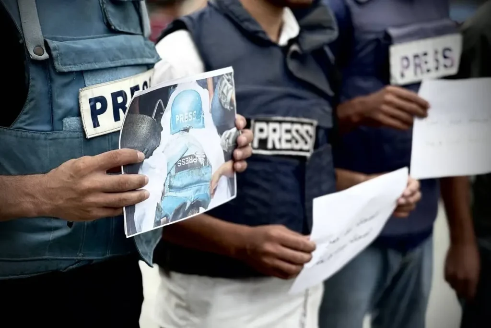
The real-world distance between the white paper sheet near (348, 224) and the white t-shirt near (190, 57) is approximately 0.5 m.
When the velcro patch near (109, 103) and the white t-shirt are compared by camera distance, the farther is the white t-shirt.
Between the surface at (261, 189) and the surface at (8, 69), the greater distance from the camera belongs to the surface at (261, 189).
